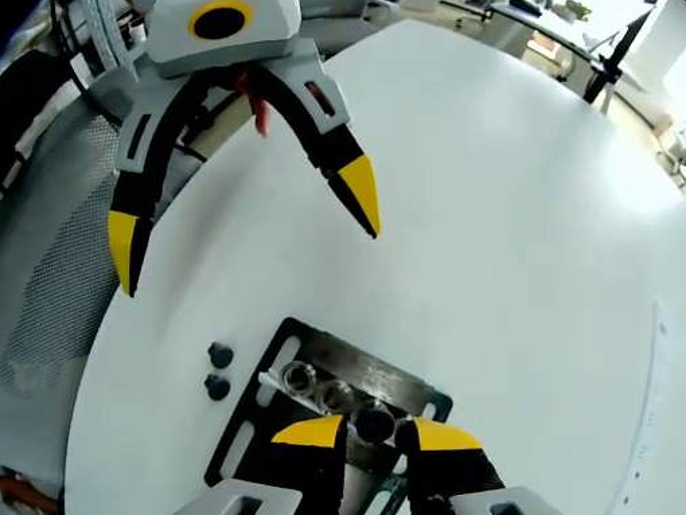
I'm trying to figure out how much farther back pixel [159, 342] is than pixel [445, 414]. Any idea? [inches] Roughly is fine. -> 1 in.
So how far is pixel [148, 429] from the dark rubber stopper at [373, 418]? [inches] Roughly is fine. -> 8 in.
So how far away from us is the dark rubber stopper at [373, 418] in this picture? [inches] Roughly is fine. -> 4 in.
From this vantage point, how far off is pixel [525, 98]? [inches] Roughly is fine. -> 14 in.
